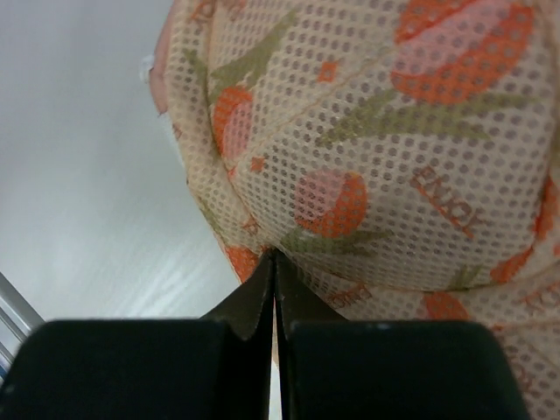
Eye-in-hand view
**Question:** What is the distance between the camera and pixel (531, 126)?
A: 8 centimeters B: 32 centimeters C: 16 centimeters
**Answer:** A

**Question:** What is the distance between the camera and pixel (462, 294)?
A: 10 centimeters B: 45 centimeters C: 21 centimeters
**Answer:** A

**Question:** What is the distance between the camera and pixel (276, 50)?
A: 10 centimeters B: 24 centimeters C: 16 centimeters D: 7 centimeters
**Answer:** A

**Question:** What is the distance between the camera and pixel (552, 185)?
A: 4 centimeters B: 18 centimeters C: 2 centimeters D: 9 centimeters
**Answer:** D

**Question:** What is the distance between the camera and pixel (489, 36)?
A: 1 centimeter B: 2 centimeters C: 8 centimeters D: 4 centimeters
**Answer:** C

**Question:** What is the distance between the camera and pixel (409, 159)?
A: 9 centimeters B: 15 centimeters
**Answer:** A

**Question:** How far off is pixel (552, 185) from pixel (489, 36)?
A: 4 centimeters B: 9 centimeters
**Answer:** A

